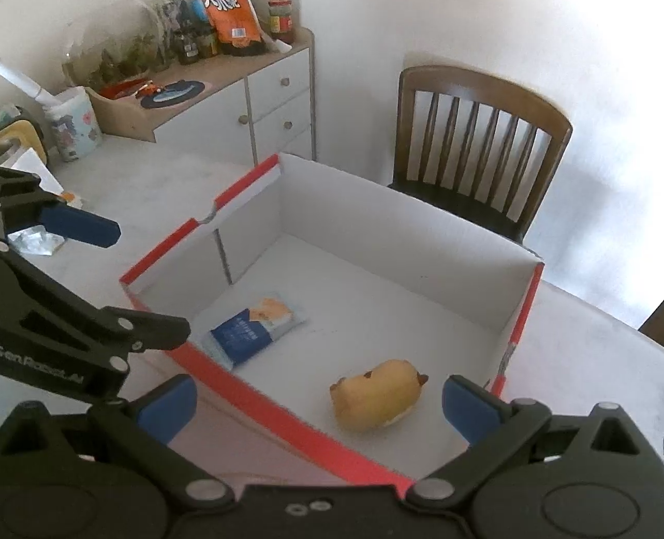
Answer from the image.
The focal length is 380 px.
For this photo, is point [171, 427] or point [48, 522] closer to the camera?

point [48, 522]

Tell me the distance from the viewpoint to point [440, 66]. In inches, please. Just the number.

31.1

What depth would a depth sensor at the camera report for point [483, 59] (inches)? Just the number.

29.7

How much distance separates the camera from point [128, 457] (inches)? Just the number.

2.4

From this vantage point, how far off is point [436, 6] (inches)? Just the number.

28.1

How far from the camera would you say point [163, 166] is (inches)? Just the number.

21.1

